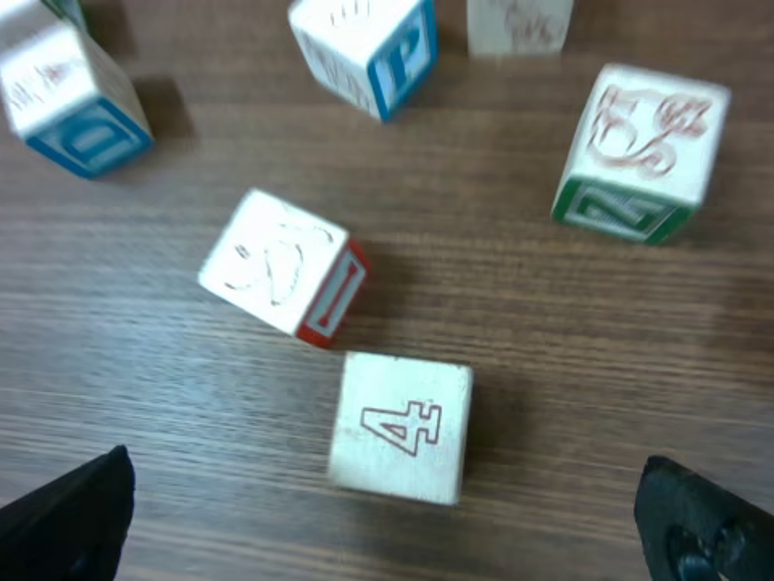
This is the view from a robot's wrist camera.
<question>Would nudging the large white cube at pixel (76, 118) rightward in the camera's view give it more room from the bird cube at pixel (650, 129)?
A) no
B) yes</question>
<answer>A) no</answer>
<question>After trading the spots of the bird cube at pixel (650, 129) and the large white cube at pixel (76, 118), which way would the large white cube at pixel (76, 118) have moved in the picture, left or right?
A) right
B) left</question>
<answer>A) right</answer>
